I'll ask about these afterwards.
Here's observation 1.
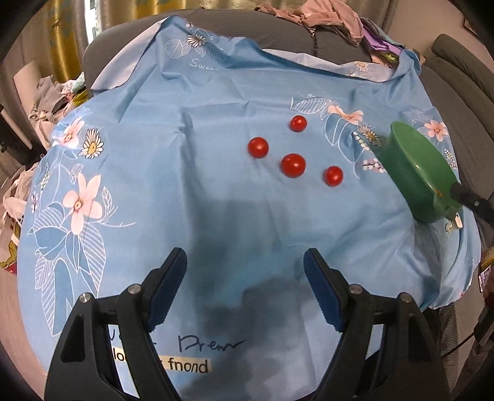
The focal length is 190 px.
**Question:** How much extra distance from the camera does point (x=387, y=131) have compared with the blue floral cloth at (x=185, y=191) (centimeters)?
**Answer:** 19.1 centimeters

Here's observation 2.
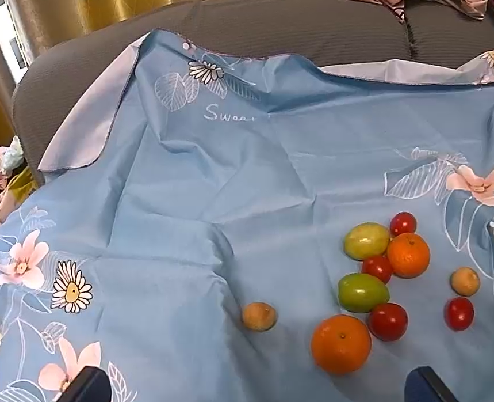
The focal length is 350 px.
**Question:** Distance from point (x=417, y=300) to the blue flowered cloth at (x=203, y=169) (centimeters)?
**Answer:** 31.1 centimeters

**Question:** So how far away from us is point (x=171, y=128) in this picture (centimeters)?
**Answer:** 53.3 centimeters

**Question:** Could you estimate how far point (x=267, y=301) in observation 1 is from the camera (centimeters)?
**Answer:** 12.9 centimeters

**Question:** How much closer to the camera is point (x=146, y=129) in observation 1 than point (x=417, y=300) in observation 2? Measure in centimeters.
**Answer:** 5.2 centimeters

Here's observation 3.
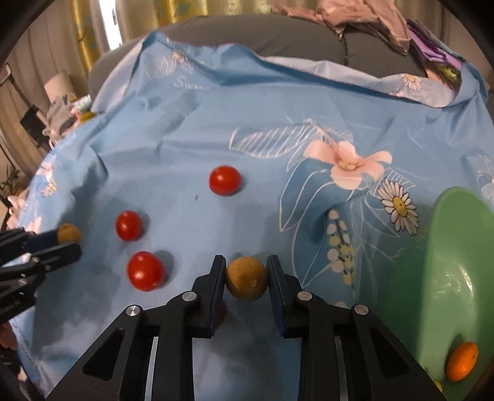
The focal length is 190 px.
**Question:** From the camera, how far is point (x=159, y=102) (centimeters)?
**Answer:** 31.4 centimeters

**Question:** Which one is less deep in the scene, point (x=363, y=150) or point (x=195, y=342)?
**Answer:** point (x=195, y=342)

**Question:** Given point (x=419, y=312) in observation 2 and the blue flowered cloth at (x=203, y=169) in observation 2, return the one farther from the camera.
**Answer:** the blue flowered cloth at (x=203, y=169) in observation 2

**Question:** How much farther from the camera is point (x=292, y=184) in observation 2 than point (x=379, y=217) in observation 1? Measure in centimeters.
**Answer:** 18.0 centimeters

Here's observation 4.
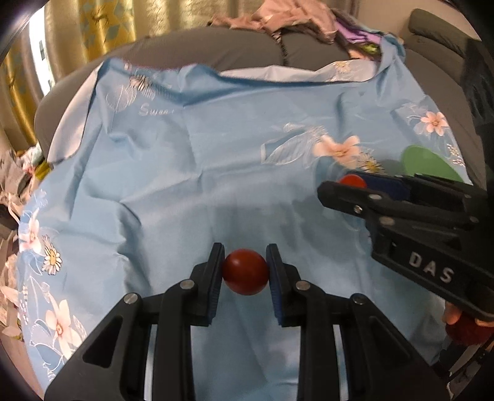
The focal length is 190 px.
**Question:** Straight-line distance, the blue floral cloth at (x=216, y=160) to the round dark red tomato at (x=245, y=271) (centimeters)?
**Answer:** 17.1 centimeters

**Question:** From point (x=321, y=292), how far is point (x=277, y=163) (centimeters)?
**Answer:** 20.3 centimeters

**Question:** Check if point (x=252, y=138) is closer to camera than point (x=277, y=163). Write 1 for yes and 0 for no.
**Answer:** 0

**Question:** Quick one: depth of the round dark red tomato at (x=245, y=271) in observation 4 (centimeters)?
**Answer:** 9.9 centimeters

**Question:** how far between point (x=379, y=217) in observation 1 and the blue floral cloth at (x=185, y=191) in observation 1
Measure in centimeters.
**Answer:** 23.8 centimeters

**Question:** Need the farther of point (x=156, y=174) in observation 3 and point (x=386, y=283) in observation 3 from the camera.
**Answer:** point (x=156, y=174) in observation 3

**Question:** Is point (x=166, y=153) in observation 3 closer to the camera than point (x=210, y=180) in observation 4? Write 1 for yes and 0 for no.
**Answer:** 1

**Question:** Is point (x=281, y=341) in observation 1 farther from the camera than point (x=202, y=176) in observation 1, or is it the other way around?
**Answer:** point (x=202, y=176) in observation 1

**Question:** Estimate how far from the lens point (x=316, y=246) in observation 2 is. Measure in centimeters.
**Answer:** 34.8 centimeters

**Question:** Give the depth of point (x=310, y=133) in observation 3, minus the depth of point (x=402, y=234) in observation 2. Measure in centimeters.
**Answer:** -12.7 centimeters

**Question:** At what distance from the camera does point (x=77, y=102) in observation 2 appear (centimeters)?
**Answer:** 54.4 centimeters

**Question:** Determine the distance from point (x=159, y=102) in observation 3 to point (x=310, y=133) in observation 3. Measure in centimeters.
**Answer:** 31.6 centimeters

